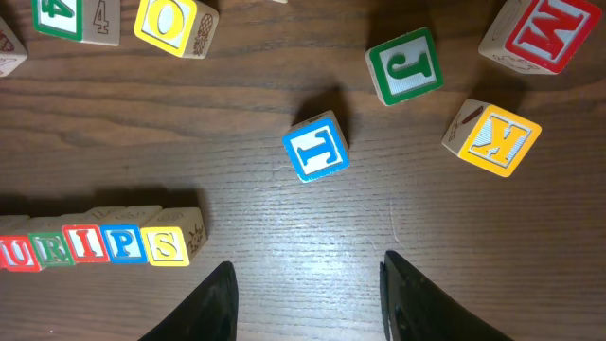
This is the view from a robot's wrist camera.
> Which one are the fingertips closer to: the green-framed cube at (402, 62) or the blue block at (123, 240)? Use a full sentence.
Among the green-framed cube at (402, 62) and the blue block at (123, 240), the end effector's fingertips are closer to the green-framed cube.
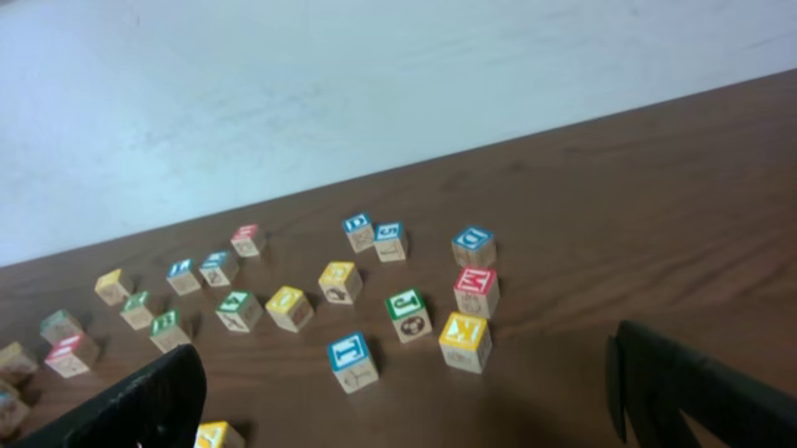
> Which one are the fingertips closer to: the yellowish cube at (341, 280) or the yellow-faced block at (466, 342)? Use a full sentence.
Among the yellowish cube at (341, 280) and the yellow-faced block at (466, 342), the end effector's fingertips are closer to the yellow-faced block.
